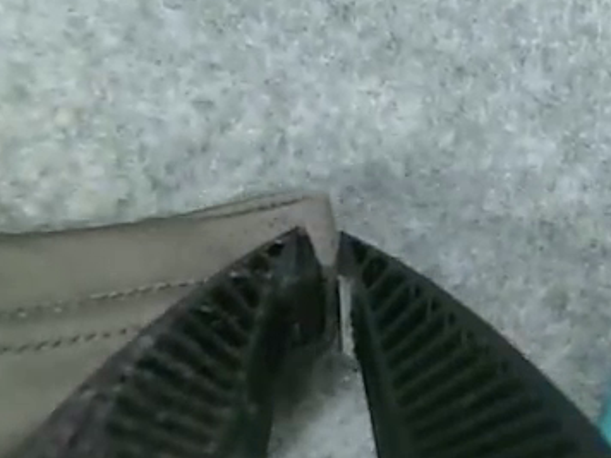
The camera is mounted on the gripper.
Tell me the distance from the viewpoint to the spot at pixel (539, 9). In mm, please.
About 139 millimeters.
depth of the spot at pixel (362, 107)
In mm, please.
About 141 millimeters.
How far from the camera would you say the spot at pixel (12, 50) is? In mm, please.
About 139 millimeters.
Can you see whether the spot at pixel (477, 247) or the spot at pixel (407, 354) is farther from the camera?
The spot at pixel (477, 247).
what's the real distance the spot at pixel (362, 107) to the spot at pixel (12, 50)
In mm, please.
About 62 millimeters.
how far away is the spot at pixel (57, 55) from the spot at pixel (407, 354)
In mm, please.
About 81 millimeters.
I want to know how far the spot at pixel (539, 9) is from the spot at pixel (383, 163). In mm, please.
About 41 millimeters.
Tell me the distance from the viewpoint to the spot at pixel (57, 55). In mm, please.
About 139 millimeters.
